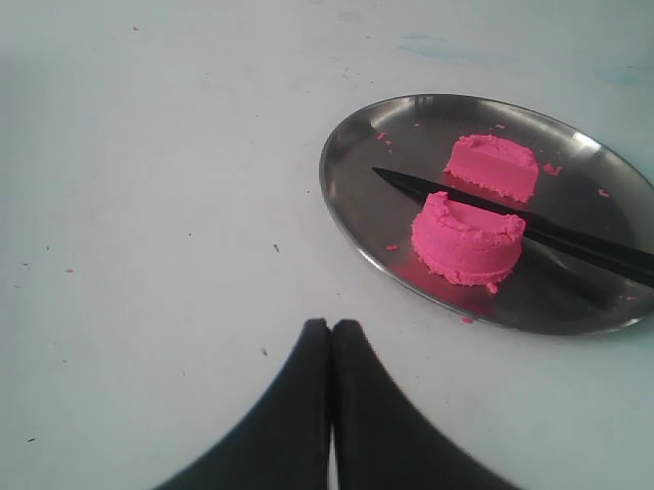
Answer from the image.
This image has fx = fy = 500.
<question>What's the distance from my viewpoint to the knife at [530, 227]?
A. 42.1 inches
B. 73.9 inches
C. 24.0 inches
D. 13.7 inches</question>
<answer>D. 13.7 inches</answer>
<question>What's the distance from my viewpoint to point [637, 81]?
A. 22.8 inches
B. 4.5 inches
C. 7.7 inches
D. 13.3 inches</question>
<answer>A. 22.8 inches</answer>
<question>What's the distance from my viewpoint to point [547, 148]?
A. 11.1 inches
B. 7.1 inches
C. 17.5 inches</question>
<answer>C. 17.5 inches</answer>
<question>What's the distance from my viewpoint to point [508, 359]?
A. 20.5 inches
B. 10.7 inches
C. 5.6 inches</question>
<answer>B. 10.7 inches</answer>
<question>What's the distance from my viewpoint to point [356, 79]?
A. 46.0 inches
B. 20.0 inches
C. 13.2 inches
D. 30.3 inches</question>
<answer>B. 20.0 inches</answer>
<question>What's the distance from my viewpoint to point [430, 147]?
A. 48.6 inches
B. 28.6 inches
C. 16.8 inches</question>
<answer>C. 16.8 inches</answer>
